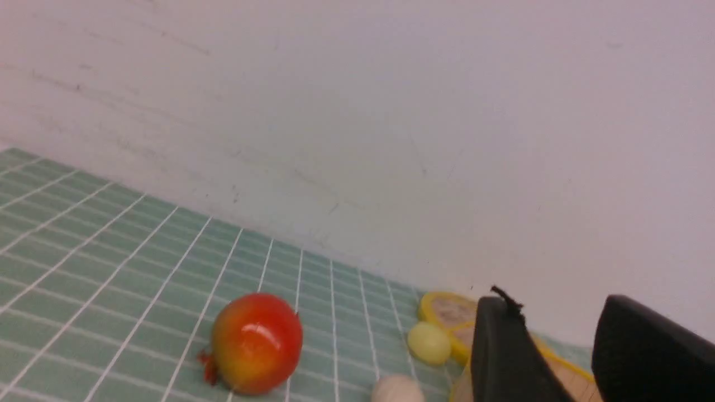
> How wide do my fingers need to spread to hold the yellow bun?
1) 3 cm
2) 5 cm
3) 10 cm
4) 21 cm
2
